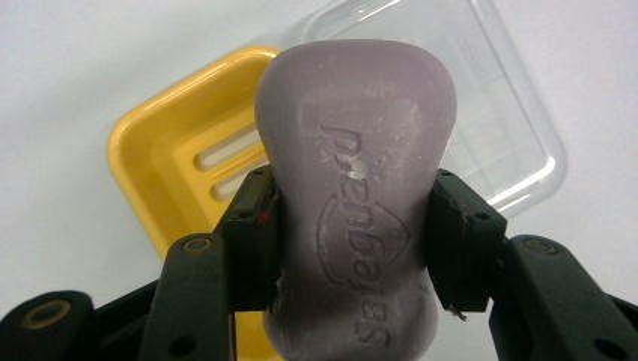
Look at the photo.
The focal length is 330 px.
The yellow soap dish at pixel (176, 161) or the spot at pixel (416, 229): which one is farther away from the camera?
the yellow soap dish at pixel (176, 161)
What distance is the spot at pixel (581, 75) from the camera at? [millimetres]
172 millimetres
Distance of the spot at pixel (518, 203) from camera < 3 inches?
nope
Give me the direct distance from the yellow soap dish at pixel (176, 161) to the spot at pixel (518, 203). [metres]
0.181 metres
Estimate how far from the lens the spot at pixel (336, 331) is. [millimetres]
75 millimetres
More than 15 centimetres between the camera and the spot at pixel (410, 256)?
nope
